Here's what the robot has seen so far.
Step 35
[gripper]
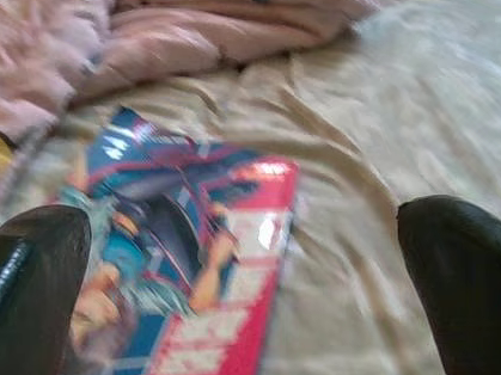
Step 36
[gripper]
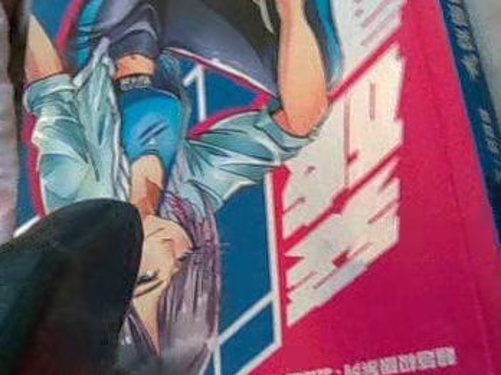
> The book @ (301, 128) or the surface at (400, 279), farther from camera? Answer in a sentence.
It would be the book @ (301, 128).
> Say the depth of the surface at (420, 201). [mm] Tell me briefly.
108 millimetres, roughly.
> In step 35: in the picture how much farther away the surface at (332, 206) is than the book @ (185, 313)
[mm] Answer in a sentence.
It's 87 millimetres deeper.
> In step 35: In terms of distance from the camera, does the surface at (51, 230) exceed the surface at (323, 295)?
No
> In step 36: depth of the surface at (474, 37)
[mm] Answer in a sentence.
It's 113 millimetres away.
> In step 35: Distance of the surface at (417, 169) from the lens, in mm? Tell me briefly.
398 millimetres or so.
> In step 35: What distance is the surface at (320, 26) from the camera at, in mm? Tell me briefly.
510 millimetres or so.
